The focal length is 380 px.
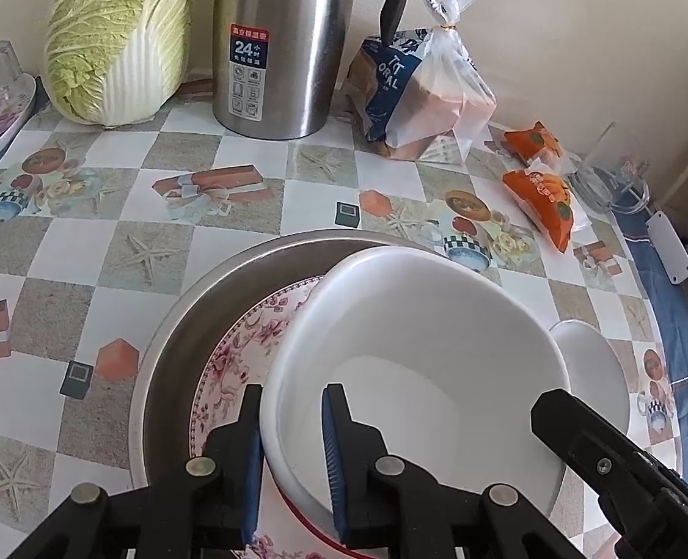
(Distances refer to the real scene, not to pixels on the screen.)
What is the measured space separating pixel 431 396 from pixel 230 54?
12.08 inches

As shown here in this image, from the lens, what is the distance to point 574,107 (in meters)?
0.46

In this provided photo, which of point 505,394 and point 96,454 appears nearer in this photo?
point 505,394

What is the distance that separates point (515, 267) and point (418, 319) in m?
0.23

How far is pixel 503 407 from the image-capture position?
14.6 cm

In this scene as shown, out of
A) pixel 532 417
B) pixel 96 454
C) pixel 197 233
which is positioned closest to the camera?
pixel 532 417

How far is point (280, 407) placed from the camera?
10.3cm

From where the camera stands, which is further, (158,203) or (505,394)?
(158,203)

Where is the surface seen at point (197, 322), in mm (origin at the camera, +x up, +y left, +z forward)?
(-21, 73, 177)

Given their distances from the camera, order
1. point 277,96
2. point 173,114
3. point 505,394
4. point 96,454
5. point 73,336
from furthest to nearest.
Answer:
point 173,114 → point 277,96 → point 73,336 → point 96,454 → point 505,394

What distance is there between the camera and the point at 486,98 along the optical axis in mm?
314

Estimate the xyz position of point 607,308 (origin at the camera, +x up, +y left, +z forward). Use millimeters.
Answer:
(-28, -300, 347)

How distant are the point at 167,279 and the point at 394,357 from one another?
0.17m

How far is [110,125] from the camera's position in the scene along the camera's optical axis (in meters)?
0.29

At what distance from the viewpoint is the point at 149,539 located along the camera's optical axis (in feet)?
0.16

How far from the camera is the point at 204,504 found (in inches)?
2.58

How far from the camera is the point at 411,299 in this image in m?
0.15

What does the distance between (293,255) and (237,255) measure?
0.106ft

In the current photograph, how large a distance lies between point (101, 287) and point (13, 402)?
0.11 meters

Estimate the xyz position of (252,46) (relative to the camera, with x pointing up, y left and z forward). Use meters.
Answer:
(0.197, 0.069, 0.263)

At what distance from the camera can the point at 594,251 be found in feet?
1.29
